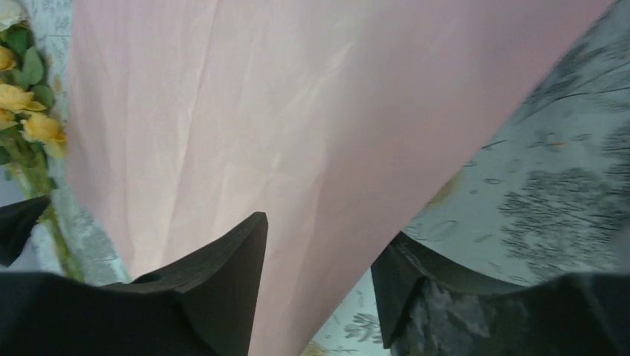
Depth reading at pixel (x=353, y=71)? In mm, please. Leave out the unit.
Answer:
199
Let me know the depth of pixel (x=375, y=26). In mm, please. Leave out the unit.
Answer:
187
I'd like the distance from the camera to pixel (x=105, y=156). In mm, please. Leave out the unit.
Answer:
406
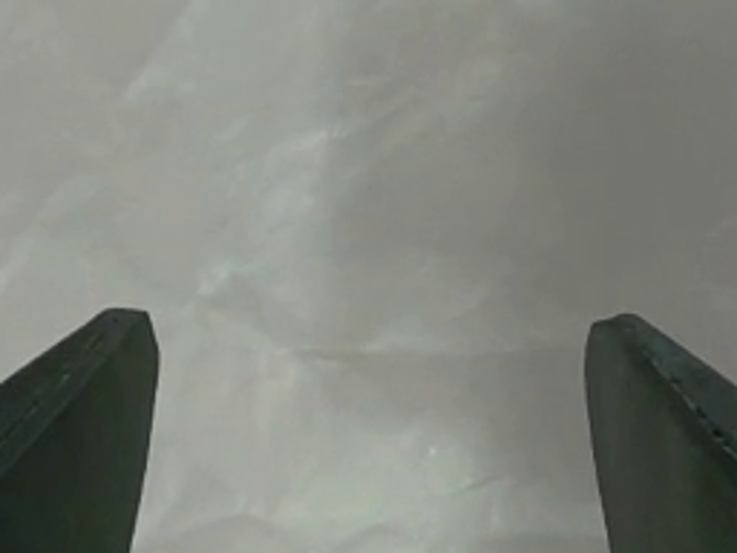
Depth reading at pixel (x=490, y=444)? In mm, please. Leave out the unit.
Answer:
308
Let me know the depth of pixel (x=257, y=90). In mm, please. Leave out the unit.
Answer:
318
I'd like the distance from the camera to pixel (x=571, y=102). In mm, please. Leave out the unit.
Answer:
302
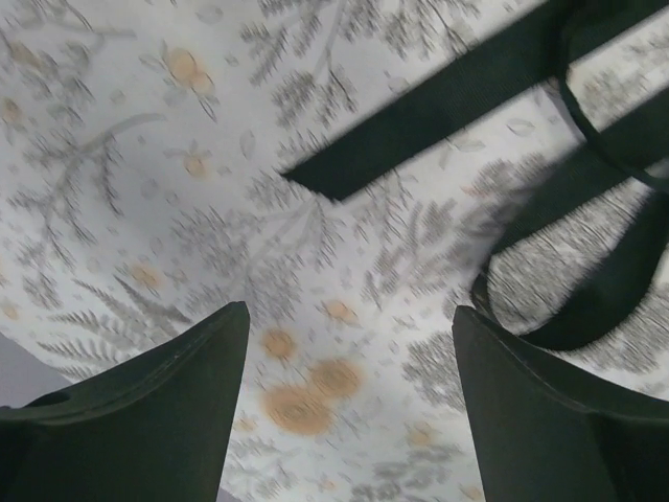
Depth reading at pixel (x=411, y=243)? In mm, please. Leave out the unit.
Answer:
205
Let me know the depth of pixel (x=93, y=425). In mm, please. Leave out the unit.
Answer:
63
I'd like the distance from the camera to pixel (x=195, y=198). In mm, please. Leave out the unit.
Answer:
217
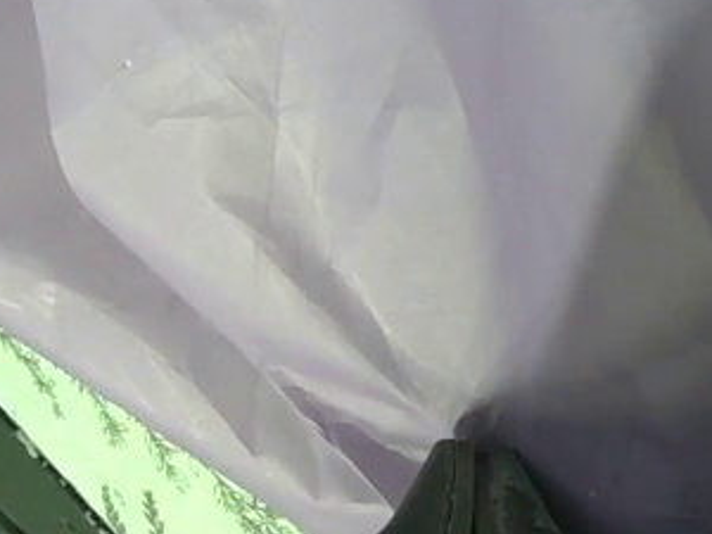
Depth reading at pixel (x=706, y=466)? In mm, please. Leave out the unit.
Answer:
114
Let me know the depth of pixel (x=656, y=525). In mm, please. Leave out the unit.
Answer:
121
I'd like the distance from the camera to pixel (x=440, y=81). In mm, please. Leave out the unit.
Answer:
128
